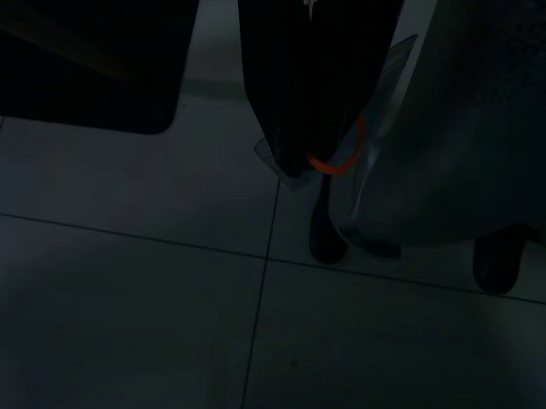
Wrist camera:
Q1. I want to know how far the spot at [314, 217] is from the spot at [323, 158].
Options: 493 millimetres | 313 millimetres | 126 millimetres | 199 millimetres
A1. 493 millimetres

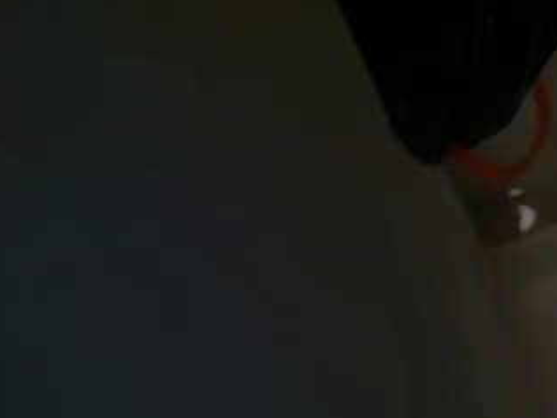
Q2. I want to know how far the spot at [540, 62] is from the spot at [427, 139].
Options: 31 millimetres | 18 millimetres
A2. 18 millimetres

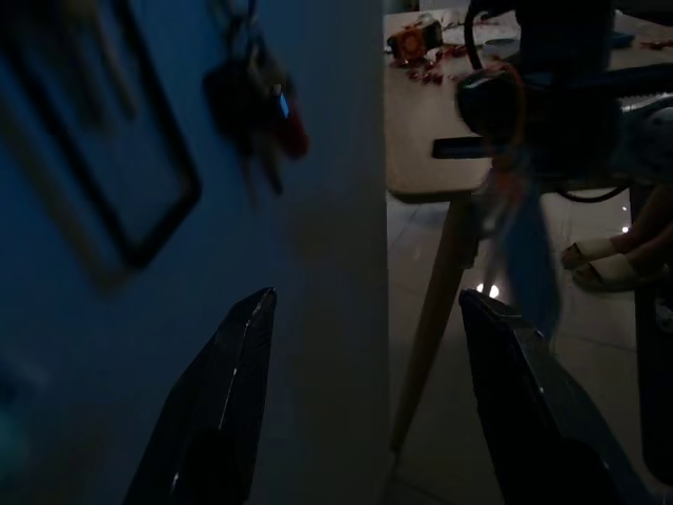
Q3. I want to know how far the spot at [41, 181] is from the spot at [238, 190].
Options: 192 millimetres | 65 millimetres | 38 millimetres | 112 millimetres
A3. 112 millimetres

